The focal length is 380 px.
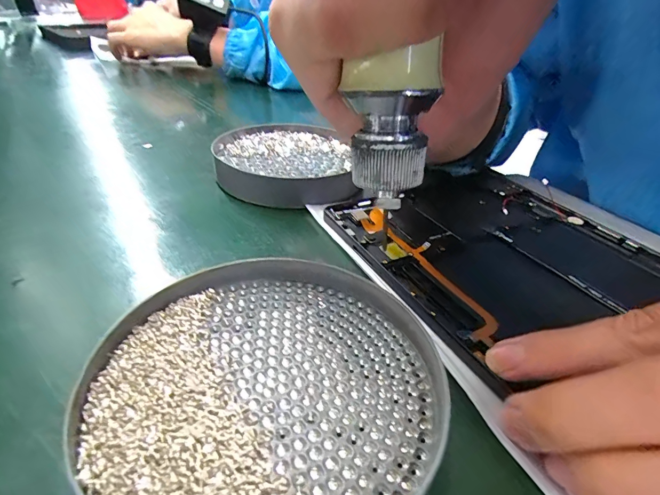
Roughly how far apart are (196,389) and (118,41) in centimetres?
67.9

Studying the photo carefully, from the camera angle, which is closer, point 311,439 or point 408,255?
point 311,439

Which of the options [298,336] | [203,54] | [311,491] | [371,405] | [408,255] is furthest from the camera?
[203,54]

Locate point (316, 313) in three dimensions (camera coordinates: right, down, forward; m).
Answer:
(-0.006, 0.028, 0.162)

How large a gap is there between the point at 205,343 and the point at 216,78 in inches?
21.10

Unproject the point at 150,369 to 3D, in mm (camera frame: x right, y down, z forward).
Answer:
(-61, 41, 130)

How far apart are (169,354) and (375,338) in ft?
0.253

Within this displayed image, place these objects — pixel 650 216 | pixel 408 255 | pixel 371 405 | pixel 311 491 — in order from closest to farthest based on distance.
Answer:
pixel 311 491, pixel 371 405, pixel 408 255, pixel 650 216

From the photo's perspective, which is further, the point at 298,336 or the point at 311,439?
the point at 298,336

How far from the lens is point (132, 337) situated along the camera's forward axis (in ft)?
0.459

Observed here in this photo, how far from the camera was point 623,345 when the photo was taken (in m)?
0.121

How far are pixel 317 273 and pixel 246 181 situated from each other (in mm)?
103

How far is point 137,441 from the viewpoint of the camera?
0.108 meters

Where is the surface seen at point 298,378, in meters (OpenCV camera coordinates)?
(-0.011, 0.046, 0.134)

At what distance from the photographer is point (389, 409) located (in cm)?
12.7

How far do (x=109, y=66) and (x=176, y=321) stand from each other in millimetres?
678

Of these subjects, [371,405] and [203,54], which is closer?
[371,405]

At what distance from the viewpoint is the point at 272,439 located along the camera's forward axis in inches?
4.55

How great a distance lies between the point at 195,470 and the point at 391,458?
0.182ft

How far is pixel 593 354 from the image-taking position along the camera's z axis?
0.408ft

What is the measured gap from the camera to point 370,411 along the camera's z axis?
125 millimetres

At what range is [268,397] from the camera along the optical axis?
0.128 meters

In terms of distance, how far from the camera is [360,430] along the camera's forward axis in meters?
0.121
